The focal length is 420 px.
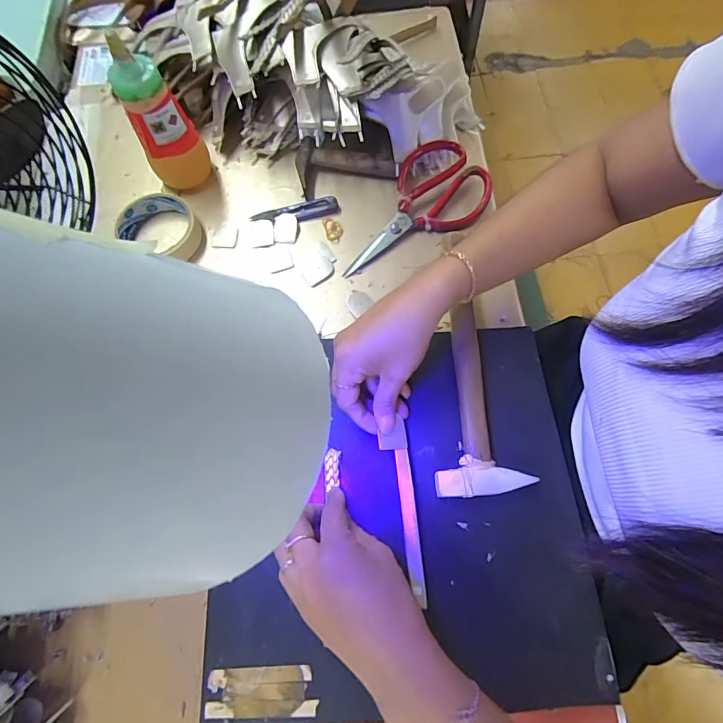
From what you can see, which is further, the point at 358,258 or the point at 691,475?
the point at 358,258

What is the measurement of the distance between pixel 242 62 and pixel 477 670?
604 millimetres

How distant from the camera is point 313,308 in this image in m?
0.447

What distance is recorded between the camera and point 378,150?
49.0 centimetres

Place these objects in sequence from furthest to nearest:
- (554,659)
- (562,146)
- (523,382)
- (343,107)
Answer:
(562,146) > (343,107) > (523,382) > (554,659)

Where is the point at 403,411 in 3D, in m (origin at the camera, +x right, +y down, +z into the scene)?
(0.037, 0.044, 0.375)

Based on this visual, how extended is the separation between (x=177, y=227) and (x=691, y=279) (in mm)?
480

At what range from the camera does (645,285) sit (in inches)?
9.58

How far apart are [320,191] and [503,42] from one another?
5.085ft

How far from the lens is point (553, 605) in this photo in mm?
333

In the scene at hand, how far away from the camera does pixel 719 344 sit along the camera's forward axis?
0.632 feet

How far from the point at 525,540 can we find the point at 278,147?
496 millimetres

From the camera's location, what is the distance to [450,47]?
1.848 feet

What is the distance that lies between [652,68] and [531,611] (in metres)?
1.766

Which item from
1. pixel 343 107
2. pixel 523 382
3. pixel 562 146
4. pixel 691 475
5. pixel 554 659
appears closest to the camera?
pixel 691 475

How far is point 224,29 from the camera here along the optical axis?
1.475 ft

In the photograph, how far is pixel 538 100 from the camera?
1.477m

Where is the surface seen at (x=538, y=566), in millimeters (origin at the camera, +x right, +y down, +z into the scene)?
(143, 165, 342)

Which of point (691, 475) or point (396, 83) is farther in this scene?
point (396, 83)

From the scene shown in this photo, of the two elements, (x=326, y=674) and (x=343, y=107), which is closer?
(x=326, y=674)

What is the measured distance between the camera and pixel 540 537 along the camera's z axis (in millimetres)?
349

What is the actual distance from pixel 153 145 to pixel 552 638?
1.895ft

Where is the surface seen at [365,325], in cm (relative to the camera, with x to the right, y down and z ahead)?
(0.3, -2.8, 32.9)
